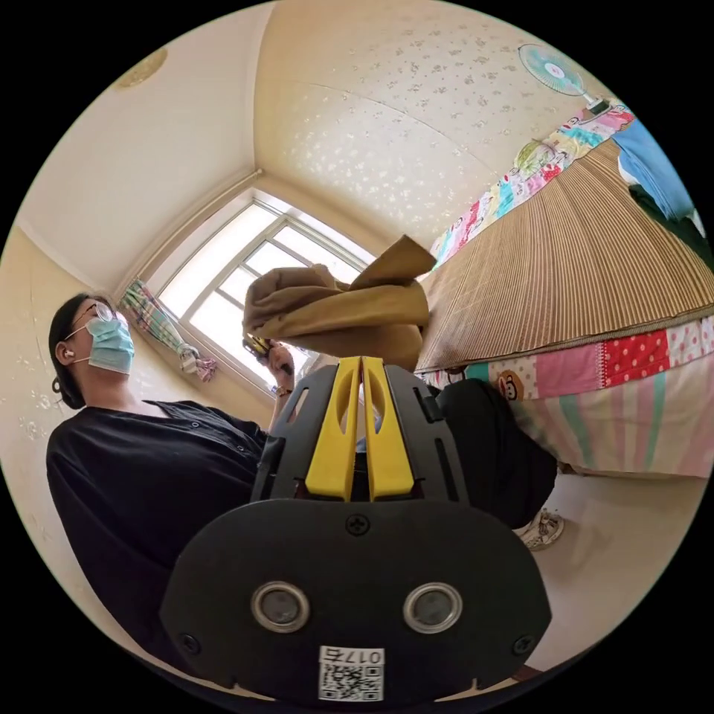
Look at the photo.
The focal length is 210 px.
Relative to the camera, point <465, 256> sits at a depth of 0.9 m.
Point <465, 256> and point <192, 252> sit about 2.8 m from each other.
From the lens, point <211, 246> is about 1.9 m away.
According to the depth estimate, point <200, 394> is 1.4 m from the camera.
